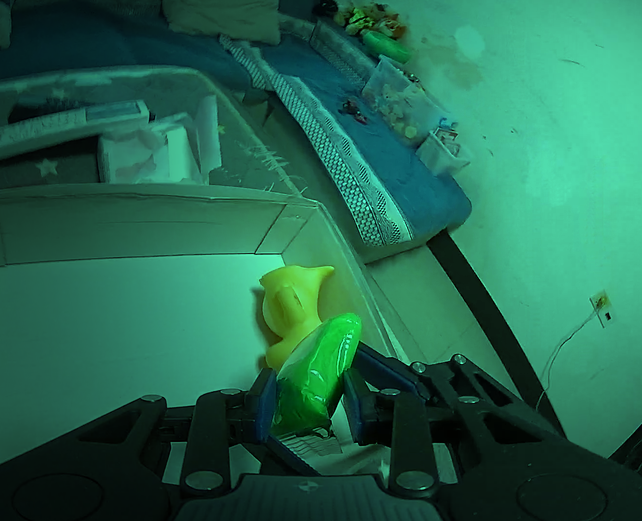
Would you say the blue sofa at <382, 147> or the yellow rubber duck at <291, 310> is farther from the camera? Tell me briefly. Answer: The blue sofa, I'd say.
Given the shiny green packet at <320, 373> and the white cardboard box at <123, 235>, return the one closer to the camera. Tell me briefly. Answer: That would be the shiny green packet.
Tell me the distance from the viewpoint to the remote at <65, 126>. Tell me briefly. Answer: It's about 245 mm away.
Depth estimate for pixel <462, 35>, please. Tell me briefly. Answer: 1510 mm from the camera.
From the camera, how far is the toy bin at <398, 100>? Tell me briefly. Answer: 1550 mm, roughly.
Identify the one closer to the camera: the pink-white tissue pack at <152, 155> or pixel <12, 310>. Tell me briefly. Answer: Closer: pixel <12, 310>
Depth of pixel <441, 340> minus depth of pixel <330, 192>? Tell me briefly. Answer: 238 mm.
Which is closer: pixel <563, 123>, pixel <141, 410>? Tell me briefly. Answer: Pixel <141, 410> is nearer.
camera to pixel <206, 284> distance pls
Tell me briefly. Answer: Looks like 276 mm.
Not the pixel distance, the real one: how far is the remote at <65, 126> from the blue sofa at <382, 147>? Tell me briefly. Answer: Roughly 1323 mm.
